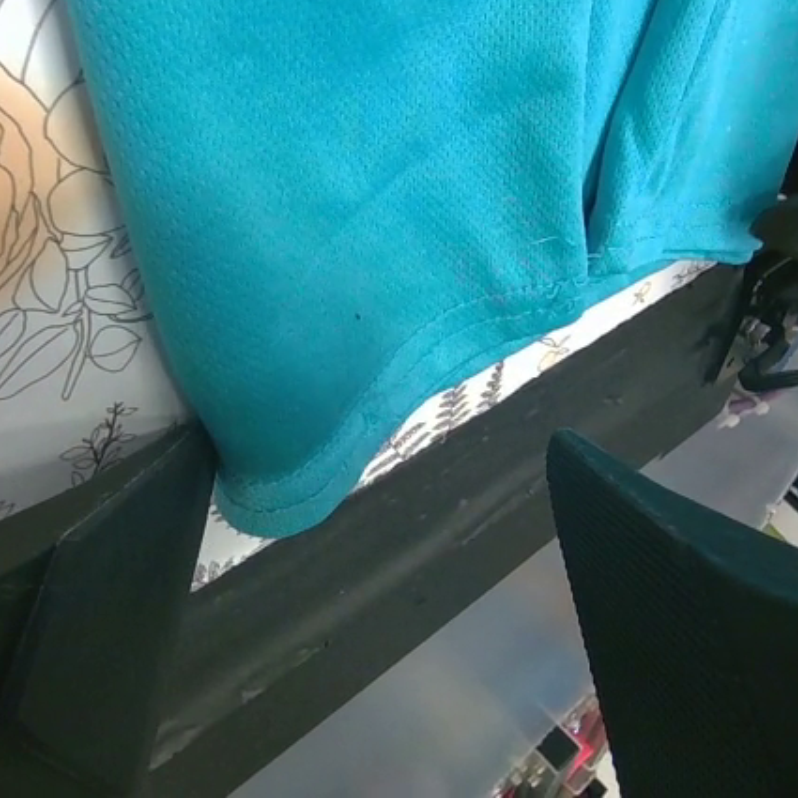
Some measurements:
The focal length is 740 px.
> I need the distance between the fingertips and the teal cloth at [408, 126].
0.062 m
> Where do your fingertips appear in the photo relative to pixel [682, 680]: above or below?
above
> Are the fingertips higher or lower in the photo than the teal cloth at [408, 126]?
lower
